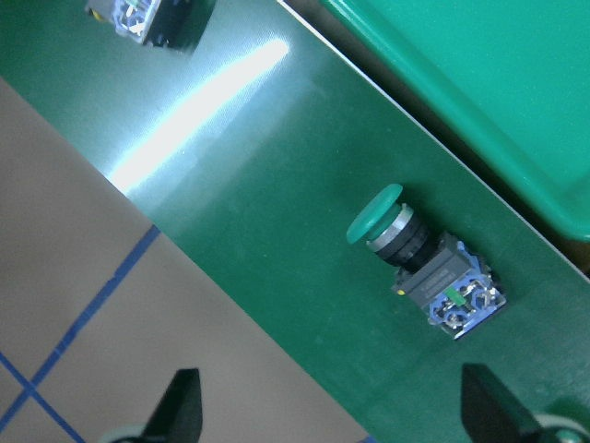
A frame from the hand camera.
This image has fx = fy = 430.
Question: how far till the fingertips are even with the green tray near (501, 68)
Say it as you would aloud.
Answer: Five inches.

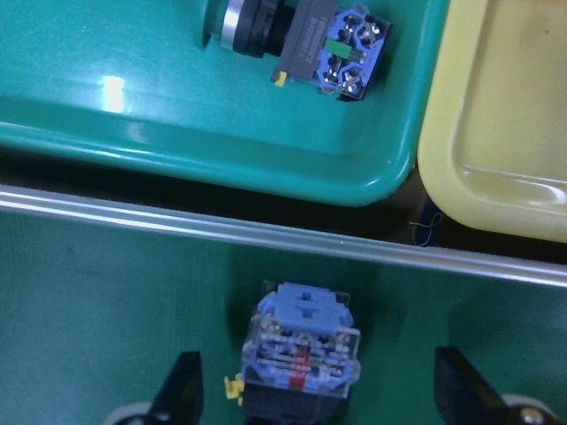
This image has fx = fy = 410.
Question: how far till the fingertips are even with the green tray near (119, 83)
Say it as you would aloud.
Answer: Two inches.

